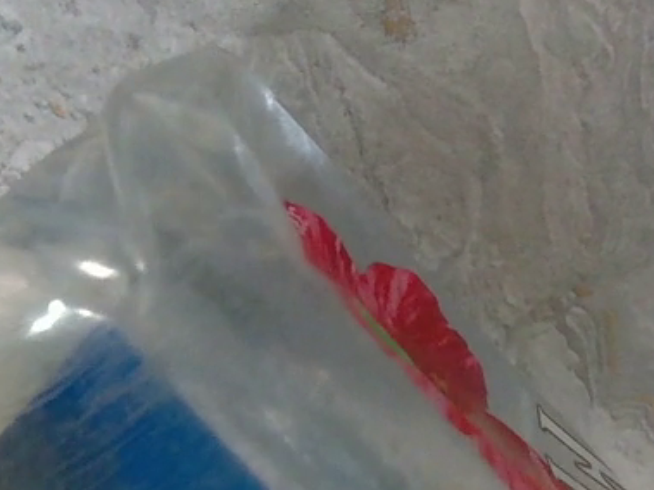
(1) Depth estimate for the point at (625, 276), please. [inches]
Solution: Maybe 4.4 inches.
(2) how far the point at (442, 276) from the point at (425, 114)
[inches]
Solution: 1.1 inches
(3) Estimate how far the point at (609, 242) lies from the point at (440, 175) in the physical scene. [inches]
Solution: It's about 1.2 inches.
(4) Give me the depth of the point at (440, 175). [inches]
Solution: Somewhere near 4.2 inches.
